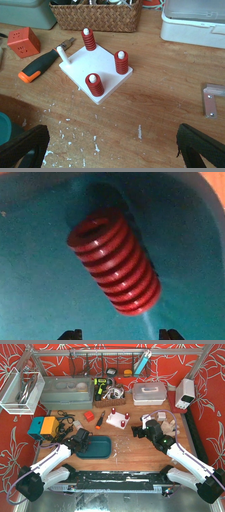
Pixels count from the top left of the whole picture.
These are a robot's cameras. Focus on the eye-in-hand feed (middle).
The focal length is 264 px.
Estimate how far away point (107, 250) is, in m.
0.116
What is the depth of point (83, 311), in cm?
15.5
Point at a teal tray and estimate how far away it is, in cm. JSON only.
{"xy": [218, 240], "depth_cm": 9.5}
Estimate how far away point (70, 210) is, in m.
0.131
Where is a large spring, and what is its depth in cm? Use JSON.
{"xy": [113, 261], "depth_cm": 11.9}
